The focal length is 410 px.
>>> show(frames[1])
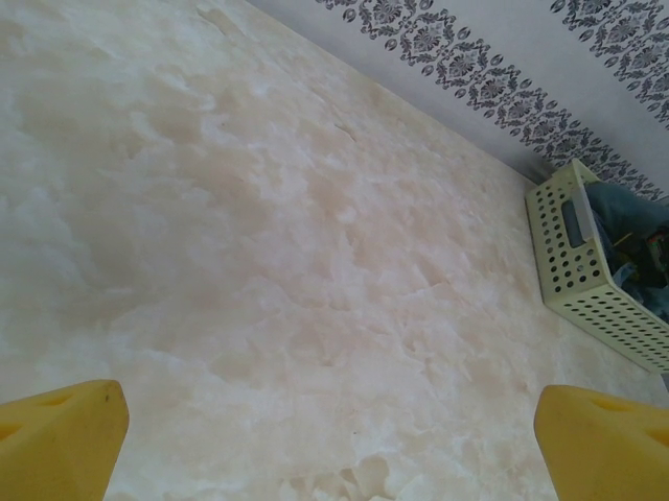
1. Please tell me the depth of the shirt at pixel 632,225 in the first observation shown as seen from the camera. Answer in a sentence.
As far as I can tell, the shirt at pixel 632,225 in the first observation shown is 55.4 cm from the camera.
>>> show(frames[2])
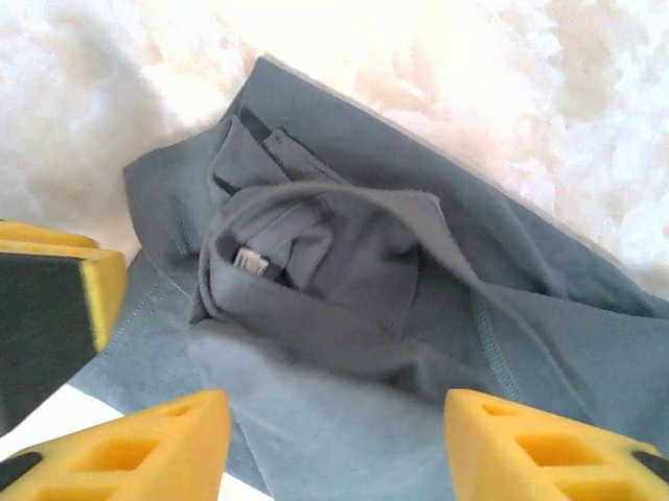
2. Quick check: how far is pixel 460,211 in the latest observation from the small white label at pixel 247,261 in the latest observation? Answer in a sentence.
The small white label at pixel 247,261 in the latest observation lies at a distance from pixel 460,211 in the latest observation of about 11.8 cm.
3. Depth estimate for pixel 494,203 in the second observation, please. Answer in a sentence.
Relative to the camera, pixel 494,203 in the second observation sits at a depth of 22.1 cm.
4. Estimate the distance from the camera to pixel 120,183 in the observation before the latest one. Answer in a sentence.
The range from the camera to pixel 120,183 in the observation before the latest one is 25.3 cm.
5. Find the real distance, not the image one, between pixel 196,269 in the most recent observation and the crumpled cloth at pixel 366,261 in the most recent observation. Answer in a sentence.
The real-world distance between pixel 196,269 in the most recent observation and the crumpled cloth at pixel 366,261 in the most recent observation is approximately 8.3 cm.
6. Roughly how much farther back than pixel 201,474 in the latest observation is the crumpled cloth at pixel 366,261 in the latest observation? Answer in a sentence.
How much farther the crumpled cloth at pixel 366,261 in the latest observation is than pixel 201,474 in the latest observation from the camera: 13.4 cm.
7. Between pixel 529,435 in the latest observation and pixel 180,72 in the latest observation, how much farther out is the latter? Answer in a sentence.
The offset in depth of pixel 180,72 in the latest observation relative to pixel 529,435 in the latest observation is 13.9 cm.
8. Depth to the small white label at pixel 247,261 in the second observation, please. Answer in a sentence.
The distance from the camera to the small white label at pixel 247,261 in the second observation is 18.0 cm.
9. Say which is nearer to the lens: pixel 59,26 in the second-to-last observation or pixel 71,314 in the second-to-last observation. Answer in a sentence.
Of pixel 59,26 in the second-to-last observation and pixel 71,314 in the second-to-last observation, the lower depth value goes to pixel 71,314 in the second-to-last observation.
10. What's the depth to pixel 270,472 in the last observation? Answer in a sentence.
The distance between the camera and pixel 270,472 in the last observation comes out to 18.4 cm.
